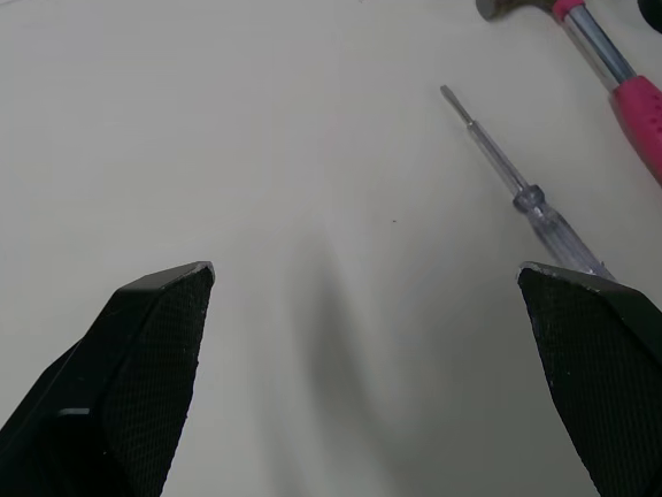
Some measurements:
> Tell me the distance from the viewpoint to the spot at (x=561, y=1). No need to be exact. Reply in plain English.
Close to 213 mm.
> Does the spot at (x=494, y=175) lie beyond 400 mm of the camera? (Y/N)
N
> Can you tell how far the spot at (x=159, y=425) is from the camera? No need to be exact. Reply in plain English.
Depth: 71 mm.
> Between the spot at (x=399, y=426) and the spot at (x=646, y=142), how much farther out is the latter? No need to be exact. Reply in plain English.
About 26 mm.
